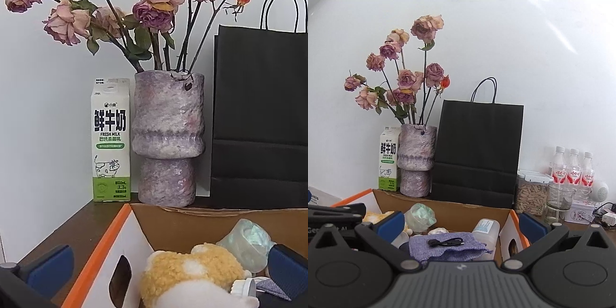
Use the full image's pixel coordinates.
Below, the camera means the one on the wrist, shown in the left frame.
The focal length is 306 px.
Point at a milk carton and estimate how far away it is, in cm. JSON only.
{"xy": [111, 138], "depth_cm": 55.1}
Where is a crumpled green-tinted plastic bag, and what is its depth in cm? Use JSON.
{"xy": [245, 239], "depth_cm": 29.9}
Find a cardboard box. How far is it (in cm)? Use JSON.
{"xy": [257, 218], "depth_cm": 34.3}
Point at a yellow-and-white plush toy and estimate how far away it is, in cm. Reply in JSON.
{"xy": [194, 282], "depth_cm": 22.7}
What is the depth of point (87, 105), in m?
0.644
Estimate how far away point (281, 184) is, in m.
0.504
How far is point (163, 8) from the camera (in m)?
0.386
